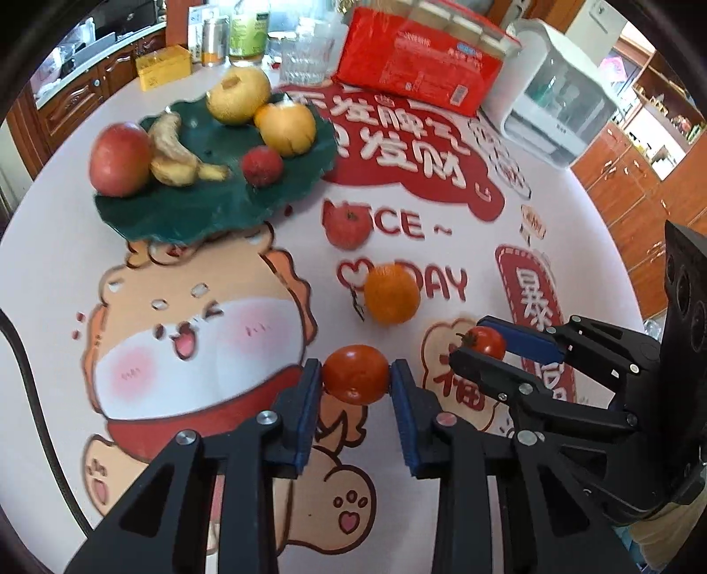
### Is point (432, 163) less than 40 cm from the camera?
Yes

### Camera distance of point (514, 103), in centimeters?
34 cm

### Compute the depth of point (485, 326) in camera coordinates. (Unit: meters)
0.15 m

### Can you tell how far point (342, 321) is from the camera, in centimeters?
18 cm

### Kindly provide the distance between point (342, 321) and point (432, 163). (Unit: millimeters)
238 mm

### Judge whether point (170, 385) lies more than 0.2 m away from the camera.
No

